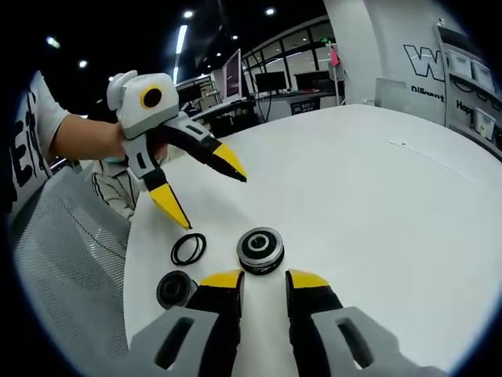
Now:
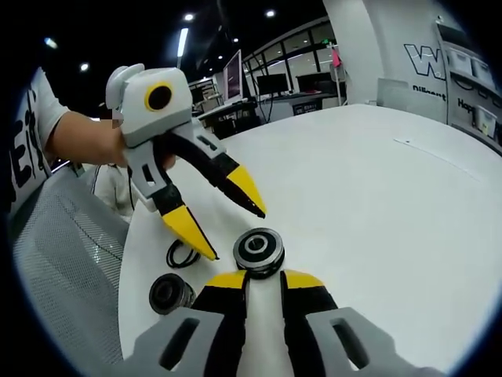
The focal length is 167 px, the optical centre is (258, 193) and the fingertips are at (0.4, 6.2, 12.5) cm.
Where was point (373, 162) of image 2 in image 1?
[369, 164]
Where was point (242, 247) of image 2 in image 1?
[245, 245]
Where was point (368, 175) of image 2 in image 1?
[363, 177]
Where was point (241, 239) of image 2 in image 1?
[244, 238]
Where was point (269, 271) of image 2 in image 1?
[269, 267]
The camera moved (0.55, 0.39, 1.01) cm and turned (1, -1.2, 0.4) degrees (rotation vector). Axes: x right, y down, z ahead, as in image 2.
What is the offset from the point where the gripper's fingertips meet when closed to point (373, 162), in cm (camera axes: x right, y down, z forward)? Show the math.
Match in image 1: (369, 164)
Lens distortion: too large to triangulate
Depth by eye ≈ 22.7 cm
Right of the camera ≈ 19.3 cm
Down from the camera ≈ -5.2 cm
Offset = (right, down, depth) - fingertips = (19.3, -5.2, 22.7) - (0.4, 6.2, 12.5) = (18.9, -11.4, 10.2) cm
If I closed now, would that point be between the fingertips? no
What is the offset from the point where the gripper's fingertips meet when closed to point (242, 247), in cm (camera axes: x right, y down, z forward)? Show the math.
Match in image 1: (245, 245)
Lens distortion: small
Corrected for the turn = (245, 245) rotated by (-1, 1.2, -0.4) degrees = (249, 248)
Parallax in x = 249 - 242 = 7 px, too small to triangulate
Depth by eye ≈ 13.4 cm
Right of the camera ≈ -1.3 cm
Down from the camera ≈ 4.5 cm
Offset = (right, down, depth) - fingertips = (-1.3, 4.5, 13.4) - (0.4, 6.2, 12.5) = (-1.7, -1.7, 0.9) cm
If I closed now, would that point be between the fingertips? maybe
